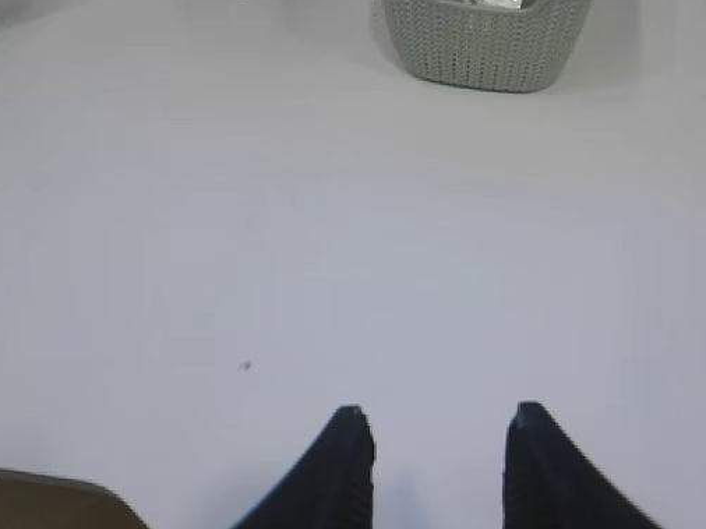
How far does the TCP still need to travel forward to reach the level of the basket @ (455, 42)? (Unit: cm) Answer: About 40.0 cm
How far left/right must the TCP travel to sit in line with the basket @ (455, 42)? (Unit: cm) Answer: 2.2 cm to the right
